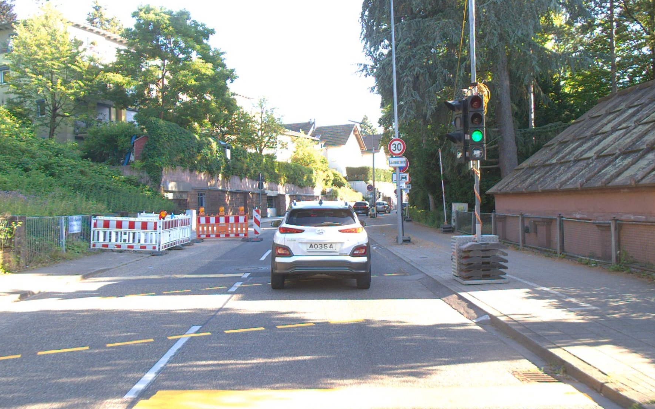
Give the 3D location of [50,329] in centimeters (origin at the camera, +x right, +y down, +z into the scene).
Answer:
(-368, 158, 797)

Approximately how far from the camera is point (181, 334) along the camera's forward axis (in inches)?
286

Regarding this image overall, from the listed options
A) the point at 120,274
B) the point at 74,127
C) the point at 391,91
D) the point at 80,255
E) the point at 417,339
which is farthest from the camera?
the point at 74,127

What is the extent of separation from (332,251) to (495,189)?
13837mm

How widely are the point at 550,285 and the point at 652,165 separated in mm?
4658

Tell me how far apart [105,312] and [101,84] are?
3472cm

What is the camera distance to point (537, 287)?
9955 millimetres

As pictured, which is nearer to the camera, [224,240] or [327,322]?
[327,322]

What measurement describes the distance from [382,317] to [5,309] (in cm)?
616

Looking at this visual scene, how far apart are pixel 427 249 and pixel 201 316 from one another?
34.6ft

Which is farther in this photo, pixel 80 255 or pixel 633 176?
pixel 80 255

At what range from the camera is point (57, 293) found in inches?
442

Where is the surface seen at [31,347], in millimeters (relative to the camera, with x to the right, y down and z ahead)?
(-3401, 1569, 6887)

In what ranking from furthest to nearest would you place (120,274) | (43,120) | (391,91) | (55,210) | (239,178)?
(239,178), (43,120), (391,91), (55,210), (120,274)

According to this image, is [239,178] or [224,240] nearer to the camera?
[224,240]

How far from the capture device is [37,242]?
1570 cm

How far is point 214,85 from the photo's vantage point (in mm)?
41135

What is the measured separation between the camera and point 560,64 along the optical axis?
22.0 meters

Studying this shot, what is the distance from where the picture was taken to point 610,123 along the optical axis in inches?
748

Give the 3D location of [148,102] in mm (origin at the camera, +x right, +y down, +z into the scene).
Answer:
(-14217, -7709, 47634)

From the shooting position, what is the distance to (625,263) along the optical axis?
1143 centimetres

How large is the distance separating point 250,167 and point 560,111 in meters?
27.9

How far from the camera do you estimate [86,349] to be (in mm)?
6681
